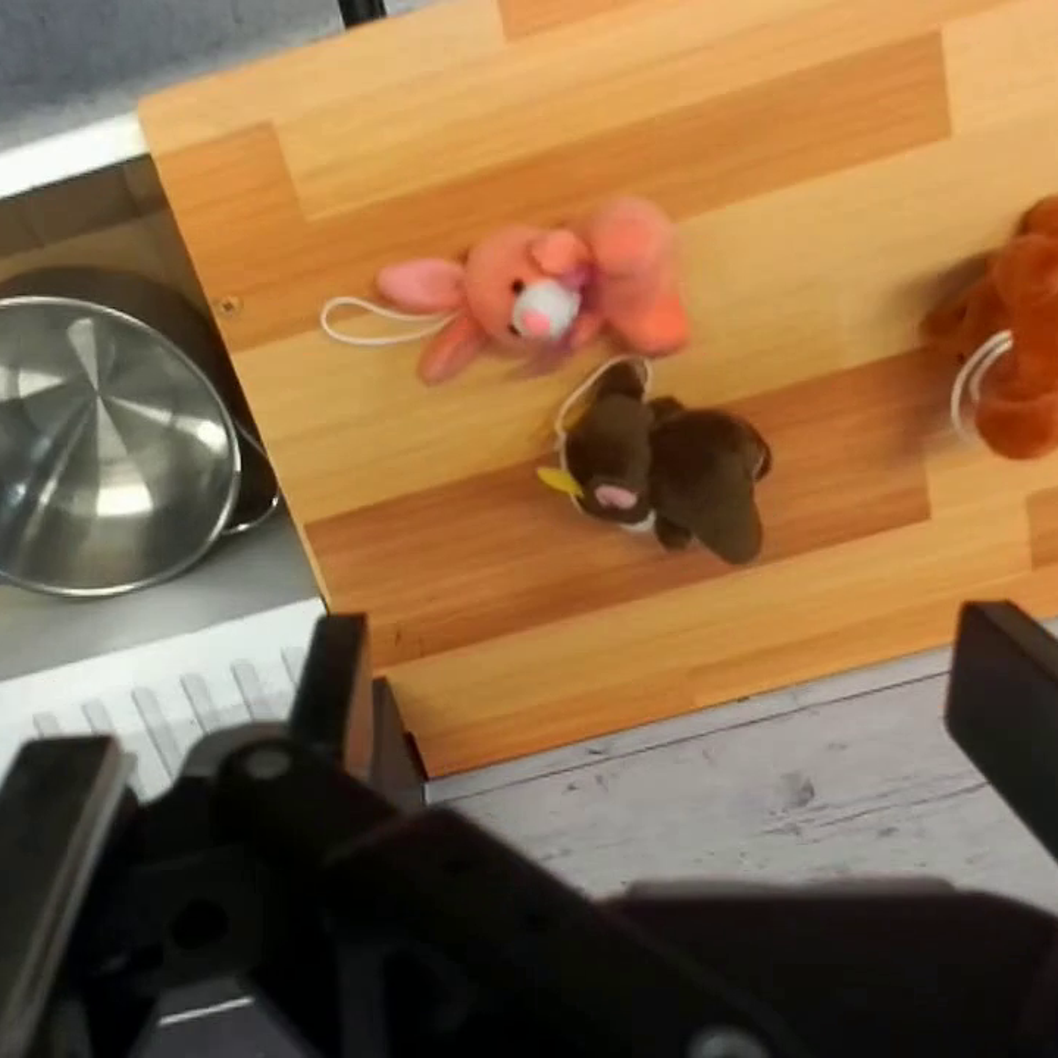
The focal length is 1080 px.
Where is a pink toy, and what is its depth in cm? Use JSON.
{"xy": [553, 284], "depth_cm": 28.9}
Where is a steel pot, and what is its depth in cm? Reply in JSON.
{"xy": [62, 438], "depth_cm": 40.3}
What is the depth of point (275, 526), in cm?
41.9
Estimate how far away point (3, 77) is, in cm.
82.7
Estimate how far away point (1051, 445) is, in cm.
28.9
